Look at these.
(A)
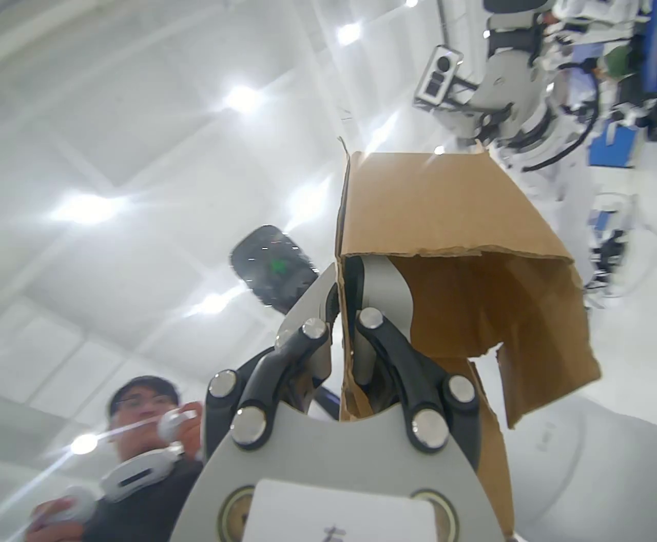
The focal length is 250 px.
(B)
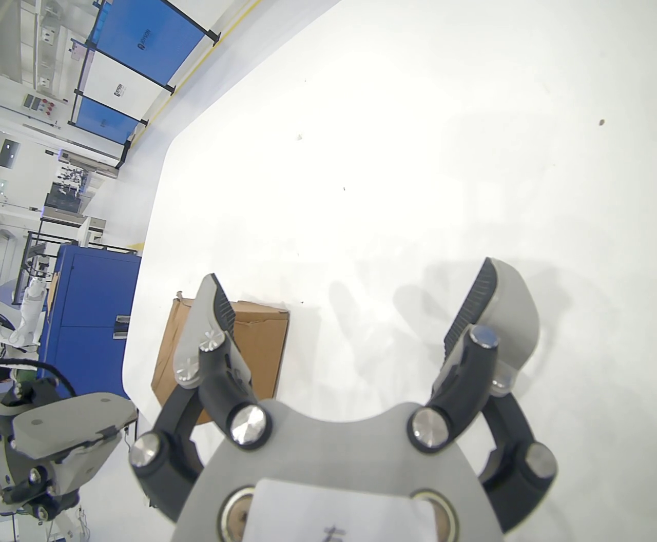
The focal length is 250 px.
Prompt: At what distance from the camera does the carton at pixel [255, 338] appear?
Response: Approximately 19.9 cm

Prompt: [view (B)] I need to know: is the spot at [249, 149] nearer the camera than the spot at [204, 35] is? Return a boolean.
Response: True

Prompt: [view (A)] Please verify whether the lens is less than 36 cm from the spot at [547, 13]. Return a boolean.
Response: True

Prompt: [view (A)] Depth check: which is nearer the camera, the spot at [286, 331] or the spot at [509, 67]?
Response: The spot at [286, 331]

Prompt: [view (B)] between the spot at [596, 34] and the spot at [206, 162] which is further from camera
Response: The spot at [206, 162]

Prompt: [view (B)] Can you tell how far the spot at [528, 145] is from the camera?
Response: Approximately 14.7 cm

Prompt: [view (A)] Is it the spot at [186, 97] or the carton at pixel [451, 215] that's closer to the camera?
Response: The carton at pixel [451, 215]

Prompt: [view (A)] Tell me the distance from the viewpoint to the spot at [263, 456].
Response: Approximately 5.3 cm

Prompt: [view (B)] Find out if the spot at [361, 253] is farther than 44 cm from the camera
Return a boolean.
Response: False

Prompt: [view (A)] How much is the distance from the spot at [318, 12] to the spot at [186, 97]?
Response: Approximately 210.6 cm

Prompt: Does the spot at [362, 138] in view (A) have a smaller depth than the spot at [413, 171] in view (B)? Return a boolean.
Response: False

